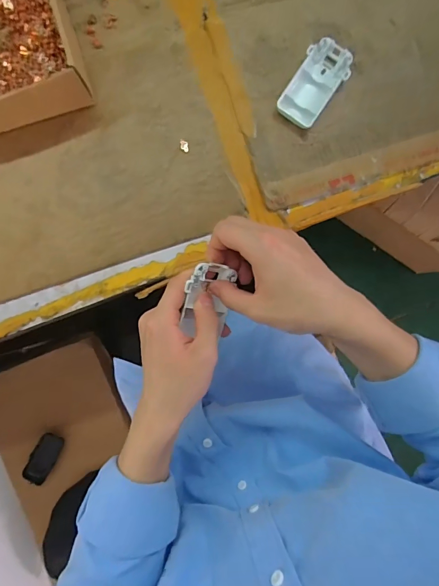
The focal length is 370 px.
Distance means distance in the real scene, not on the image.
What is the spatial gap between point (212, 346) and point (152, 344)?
51mm

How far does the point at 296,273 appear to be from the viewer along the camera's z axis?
0.280 m

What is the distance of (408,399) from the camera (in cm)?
32.8

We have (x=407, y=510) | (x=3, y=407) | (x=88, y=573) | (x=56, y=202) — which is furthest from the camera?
(x=3, y=407)

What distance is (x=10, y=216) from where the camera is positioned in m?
0.402

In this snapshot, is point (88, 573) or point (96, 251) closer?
point (88, 573)

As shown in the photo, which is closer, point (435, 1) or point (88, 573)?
point (88, 573)

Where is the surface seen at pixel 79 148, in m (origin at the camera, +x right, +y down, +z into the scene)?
(-0.156, -0.162, 0.414)

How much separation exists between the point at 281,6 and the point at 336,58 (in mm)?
82

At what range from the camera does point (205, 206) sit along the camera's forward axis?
0.417 metres

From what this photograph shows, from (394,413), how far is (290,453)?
13.5cm

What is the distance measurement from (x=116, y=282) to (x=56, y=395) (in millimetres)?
858

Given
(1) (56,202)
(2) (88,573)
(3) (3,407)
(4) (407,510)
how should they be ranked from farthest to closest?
(3) (3,407) → (1) (56,202) → (2) (88,573) → (4) (407,510)

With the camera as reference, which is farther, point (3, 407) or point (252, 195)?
point (3, 407)

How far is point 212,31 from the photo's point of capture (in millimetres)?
404

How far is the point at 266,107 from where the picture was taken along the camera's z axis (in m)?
0.414

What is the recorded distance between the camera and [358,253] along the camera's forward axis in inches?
49.00

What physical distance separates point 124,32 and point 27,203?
0.713ft

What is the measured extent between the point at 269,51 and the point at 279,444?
44.6cm

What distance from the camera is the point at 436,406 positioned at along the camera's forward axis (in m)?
0.318

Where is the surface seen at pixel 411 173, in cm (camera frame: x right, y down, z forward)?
(21.9, -13.6, 42.1)

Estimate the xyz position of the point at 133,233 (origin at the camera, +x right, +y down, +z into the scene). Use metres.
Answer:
(-0.096, -0.067, 0.417)

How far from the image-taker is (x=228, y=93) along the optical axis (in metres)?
0.409
